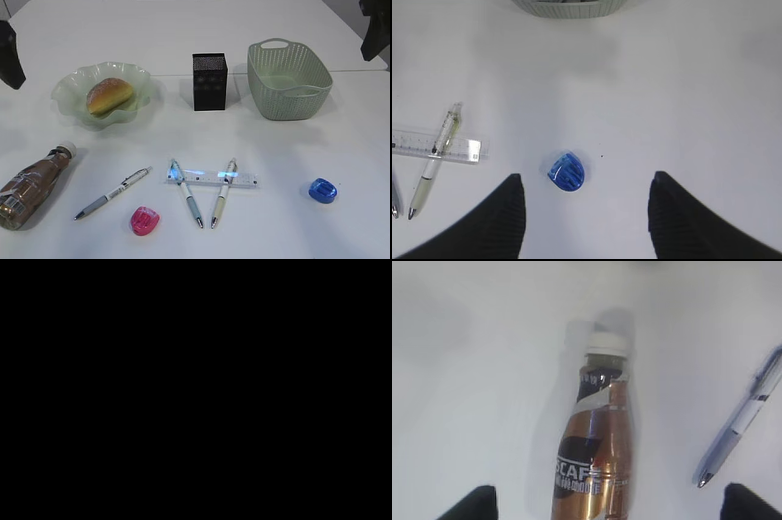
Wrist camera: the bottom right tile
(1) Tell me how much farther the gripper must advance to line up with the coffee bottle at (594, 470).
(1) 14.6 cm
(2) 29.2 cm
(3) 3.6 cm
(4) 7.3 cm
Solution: (1)
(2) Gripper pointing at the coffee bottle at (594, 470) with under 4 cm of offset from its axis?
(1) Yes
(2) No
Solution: (2)
